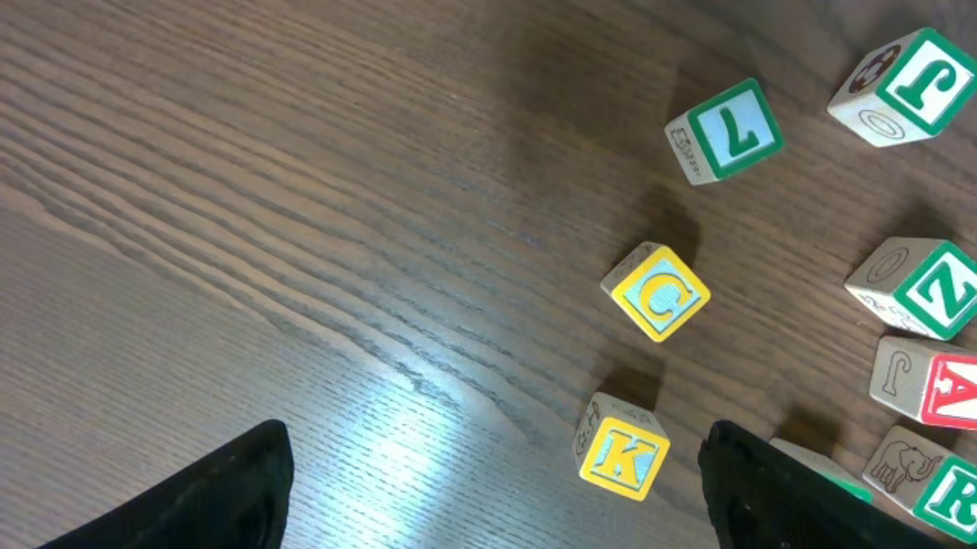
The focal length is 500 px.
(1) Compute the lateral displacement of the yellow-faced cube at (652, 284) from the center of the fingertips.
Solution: About 6.5 cm right.
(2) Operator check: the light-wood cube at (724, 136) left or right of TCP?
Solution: Hmm, right.
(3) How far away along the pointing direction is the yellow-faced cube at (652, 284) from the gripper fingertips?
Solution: 10.5 cm in the pointing direction.
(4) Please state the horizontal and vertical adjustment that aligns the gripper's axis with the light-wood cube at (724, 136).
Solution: It's 9.0 cm right and 3.7 cm up.
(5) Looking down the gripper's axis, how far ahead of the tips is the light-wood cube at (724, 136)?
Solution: 12.4 cm or so.
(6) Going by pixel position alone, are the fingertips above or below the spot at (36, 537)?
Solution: In the photo, the fingertips are above the spot at (36, 537).
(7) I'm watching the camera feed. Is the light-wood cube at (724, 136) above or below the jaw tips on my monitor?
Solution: In the camera image, the light-wood cube at (724, 136) is above the jaw tips.
